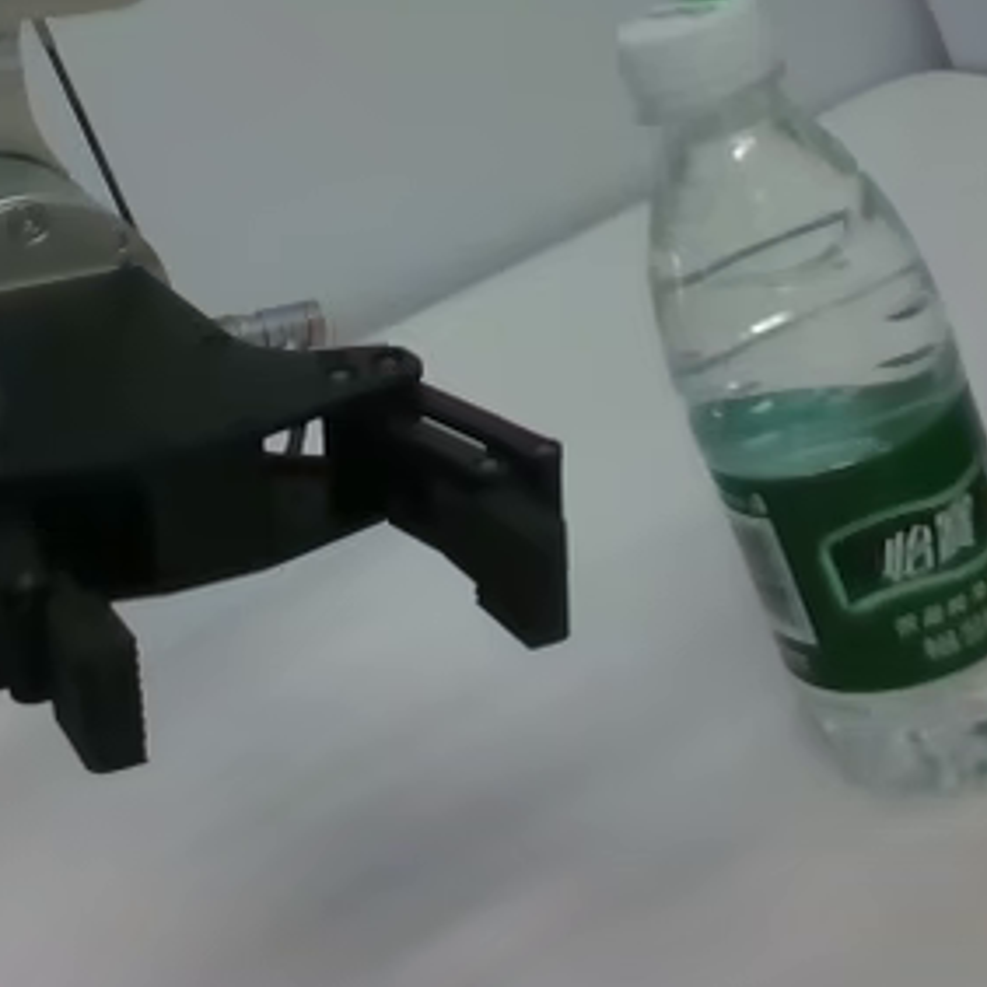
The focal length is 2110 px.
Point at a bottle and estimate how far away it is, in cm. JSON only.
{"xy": [796, 302], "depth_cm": 43.4}
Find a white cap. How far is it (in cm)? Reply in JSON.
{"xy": [705, 47], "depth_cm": 42.6}
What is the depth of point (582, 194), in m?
0.930
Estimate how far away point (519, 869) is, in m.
0.495
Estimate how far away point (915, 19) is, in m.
0.960
